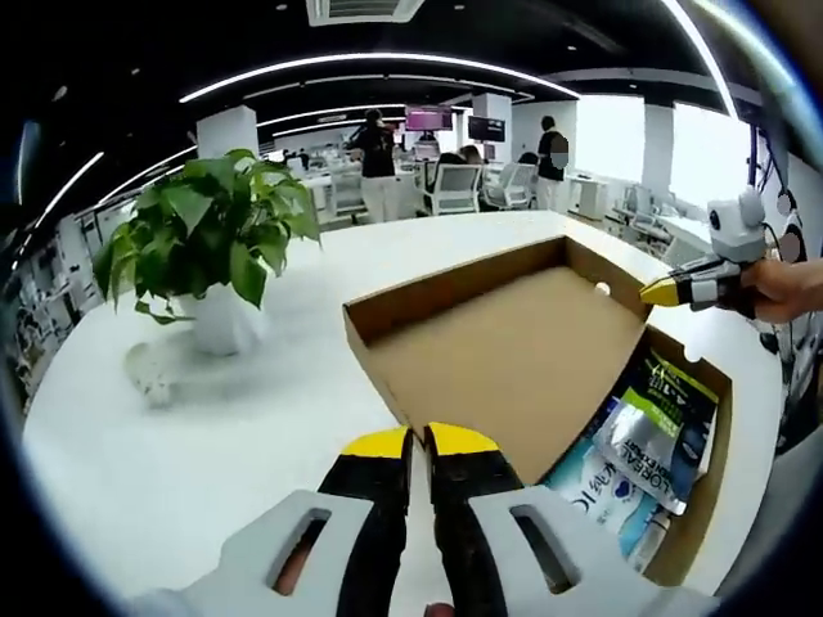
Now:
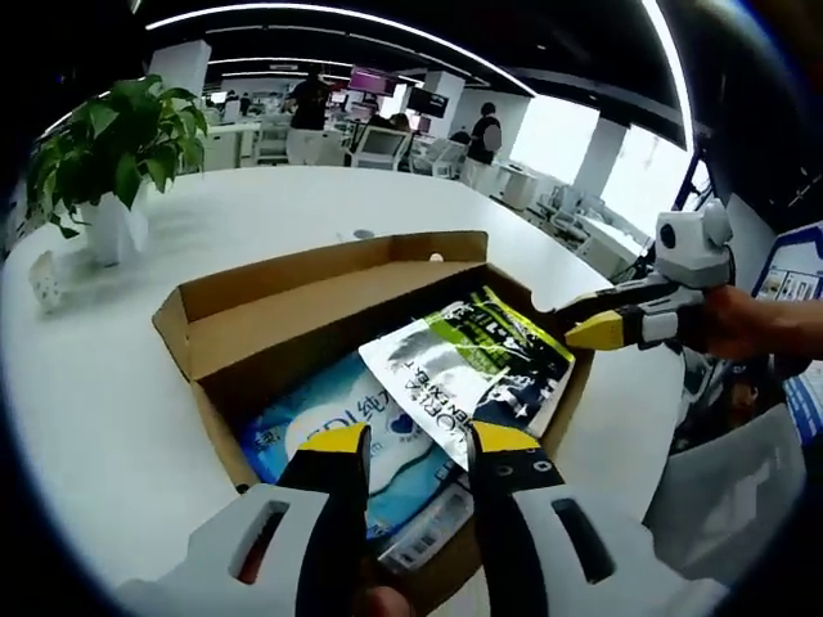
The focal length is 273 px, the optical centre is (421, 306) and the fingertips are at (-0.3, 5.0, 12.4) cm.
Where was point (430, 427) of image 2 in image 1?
[647, 486]
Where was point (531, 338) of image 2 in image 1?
[691, 390]
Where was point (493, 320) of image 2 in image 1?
[665, 383]
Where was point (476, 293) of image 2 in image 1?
[648, 359]
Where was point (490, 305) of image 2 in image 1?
[661, 368]
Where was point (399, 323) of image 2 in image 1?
[607, 406]
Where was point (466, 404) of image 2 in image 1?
[664, 461]
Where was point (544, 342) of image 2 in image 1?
[699, 391]
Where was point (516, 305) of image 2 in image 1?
[675, 361]
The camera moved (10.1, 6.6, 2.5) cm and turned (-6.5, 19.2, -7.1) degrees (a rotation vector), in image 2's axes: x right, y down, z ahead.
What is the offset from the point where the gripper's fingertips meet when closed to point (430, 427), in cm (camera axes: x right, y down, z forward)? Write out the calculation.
Same point in image 1: (647, 486)
Lens distortion: too large to triangulate
Depth by eye ≈ 15.4 cm
Right of the camera ≈ 0.6 cm
Down from the camera ≈ 7.3 cm
Offset = (right, down, depth) − fingertips = (0.6, 7.3, 15.4) − (-0.3, 5.0, 12.4) = (0.9, 2.3, 3.0) cm
Between the fingers? no
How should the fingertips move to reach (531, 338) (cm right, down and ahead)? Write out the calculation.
Same point in image 1: (691, 390)
Lens distortion: too large to triangulate
Depth by eye ≈ 23.6 cm
Right of the camera ≈ 10.2 cm
Down from the camera ≈ 2.9 cm
Offset = (right, down, depth) − fingertips = (10.2, 2.9, 23.6) − (-0.3, 5.0, 12.4) = (10.5, -2.1, 11.2) cm
Between the fingers? no
